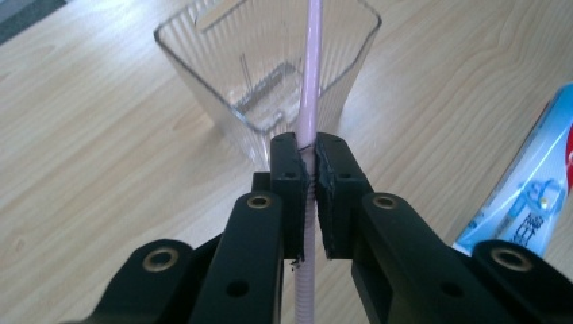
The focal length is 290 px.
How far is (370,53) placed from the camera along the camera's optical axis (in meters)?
0.299

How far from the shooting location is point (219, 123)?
0.774 ft

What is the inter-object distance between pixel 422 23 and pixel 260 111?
20.0 cm

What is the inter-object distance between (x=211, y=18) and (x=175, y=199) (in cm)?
14.8

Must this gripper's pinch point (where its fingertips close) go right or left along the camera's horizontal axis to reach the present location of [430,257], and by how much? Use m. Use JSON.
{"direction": "right", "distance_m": 0.024}

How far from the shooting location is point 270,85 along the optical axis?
0.288 m

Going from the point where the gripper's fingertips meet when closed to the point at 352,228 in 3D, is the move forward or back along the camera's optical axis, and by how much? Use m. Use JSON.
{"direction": "back", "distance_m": 0.023}

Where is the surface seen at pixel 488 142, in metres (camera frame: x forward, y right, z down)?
(0.266, 0.184, -0.018)

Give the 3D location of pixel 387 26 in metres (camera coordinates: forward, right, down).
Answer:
(0.311, 0.107, -0.145)

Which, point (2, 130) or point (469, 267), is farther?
point (2, 130)

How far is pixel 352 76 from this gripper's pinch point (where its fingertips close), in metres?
0.123

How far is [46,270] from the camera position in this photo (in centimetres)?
23.4

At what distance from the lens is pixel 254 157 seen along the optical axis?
0.232 meters

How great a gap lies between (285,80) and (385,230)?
24.4 cm

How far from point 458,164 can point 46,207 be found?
36.2 centimetres

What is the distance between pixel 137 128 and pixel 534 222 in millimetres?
341

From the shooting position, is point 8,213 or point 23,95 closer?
point 8,213

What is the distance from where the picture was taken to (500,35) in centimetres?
30.5

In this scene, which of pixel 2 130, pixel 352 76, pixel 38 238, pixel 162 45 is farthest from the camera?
pixel 2 130

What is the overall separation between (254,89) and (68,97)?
0.607 ft

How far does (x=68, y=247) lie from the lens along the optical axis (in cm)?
24.0

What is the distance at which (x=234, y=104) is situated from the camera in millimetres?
277

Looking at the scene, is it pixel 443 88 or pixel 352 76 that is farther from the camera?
pixel 443 88

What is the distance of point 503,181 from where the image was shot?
0.238 m

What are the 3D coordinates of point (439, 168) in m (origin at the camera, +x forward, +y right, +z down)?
(0.259, 0.136, 0.005)

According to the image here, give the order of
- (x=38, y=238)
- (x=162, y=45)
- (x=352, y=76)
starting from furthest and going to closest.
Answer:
1. (x=38, y=238)
2. (x=352, y=76)
3. (x=162, y=45)

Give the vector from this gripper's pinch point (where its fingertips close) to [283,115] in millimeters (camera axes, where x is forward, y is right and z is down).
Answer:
(170, -8, -40)
